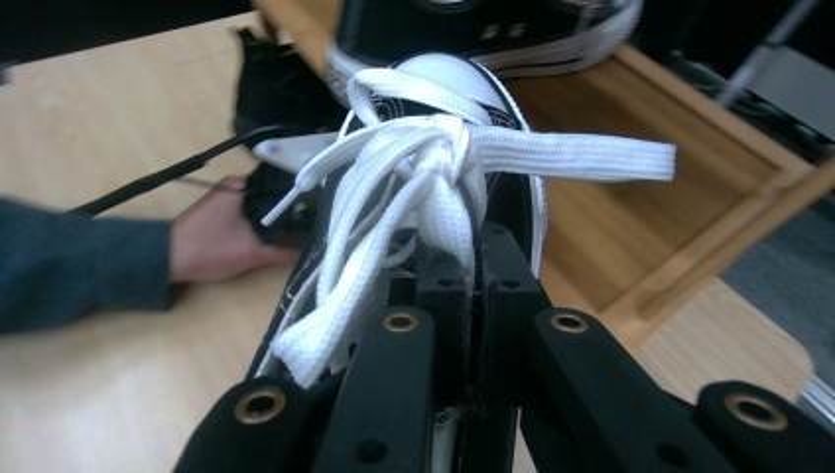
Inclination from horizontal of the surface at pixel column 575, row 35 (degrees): 85 degrees
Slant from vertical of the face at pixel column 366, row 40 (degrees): 14 degrees
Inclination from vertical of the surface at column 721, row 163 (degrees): 88 degrees
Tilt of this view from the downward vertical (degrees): 36 degrees
